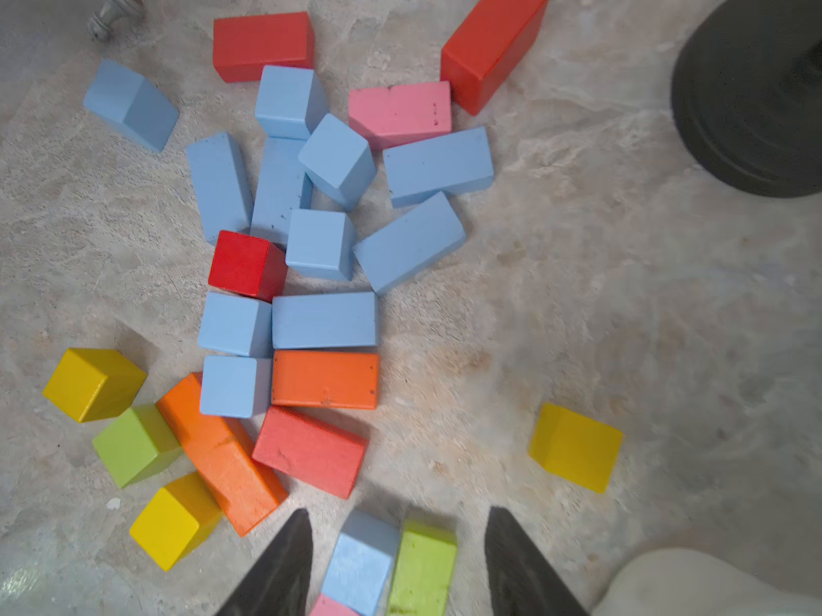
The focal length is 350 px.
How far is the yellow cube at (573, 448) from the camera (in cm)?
16.2
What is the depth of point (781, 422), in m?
0.187
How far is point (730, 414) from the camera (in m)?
0.190
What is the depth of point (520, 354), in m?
0.205
